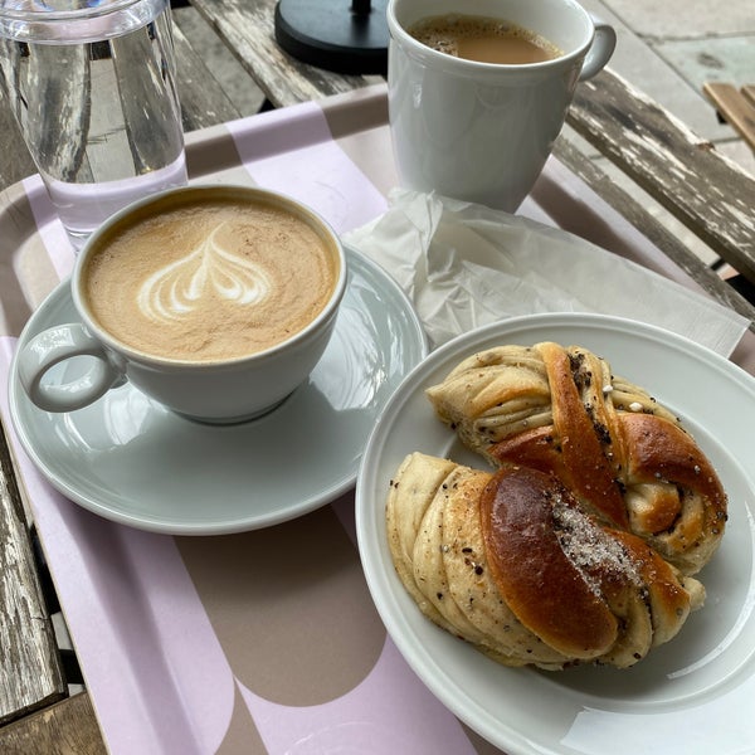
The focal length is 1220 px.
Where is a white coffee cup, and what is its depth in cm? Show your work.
Location: (185, 373)
Edge pixels: (19, 375), (346, 272)
Size in the image = √((346 - 19)² + (375 - 272)²) = 343 px
True size ≈ 12.5 cm
Distance from the camera = focal length · true size / size in the image = 1220 · 12.5 / 343 = 44.5 cm
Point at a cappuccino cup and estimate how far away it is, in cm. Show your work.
Location: (196, 305)
Edge pixels: (18, 365), (342, 254)
Size in the image = √((342 - 18)² + (365 - 254)²) = 342 px
True size ≈ 13.0 cm
Distance from the camera = focal length · true size / size in the image = 1220 · 13.0 / 342 = 46.4 cm
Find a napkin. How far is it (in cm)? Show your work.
Location: (520, 272)
Edge pixels: (346, 234), (746, 325)
Size in the image = √((746 - 346)² + (325 - 234)²) = 410 px
True size ≈ 18.3 cm
Distance from the camera = focal length · true size / size in the image = 1220 · 18.3 / 410 = 54.5 cm
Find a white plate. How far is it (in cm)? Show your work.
Location: (235, 458)
Edge pixels: (50, 481), (424, 352)
Size in the image = √((424 - 50)² + (481 - 352)²) = 396 px
True size ≈ 15.1 cm
Distance from the camera = focal length · true size / size in the image = 1220 · 15.1 / 396 = 46.5 cm
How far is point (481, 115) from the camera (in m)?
0.517
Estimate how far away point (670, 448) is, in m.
0.421
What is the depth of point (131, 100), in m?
0.565
